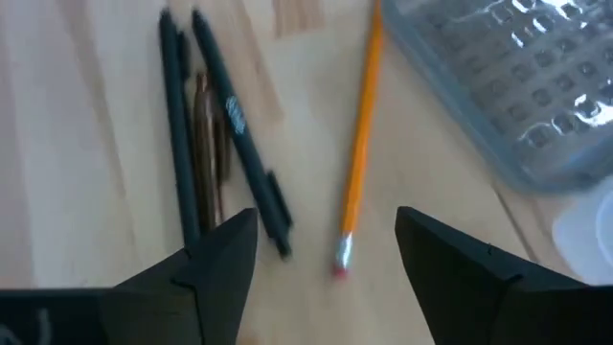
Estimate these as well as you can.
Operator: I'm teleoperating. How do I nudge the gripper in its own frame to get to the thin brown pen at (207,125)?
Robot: left 62mm; up 22mm; forward 65mm
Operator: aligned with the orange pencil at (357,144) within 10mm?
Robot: no
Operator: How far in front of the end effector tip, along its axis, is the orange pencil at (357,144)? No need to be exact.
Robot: about 62mm
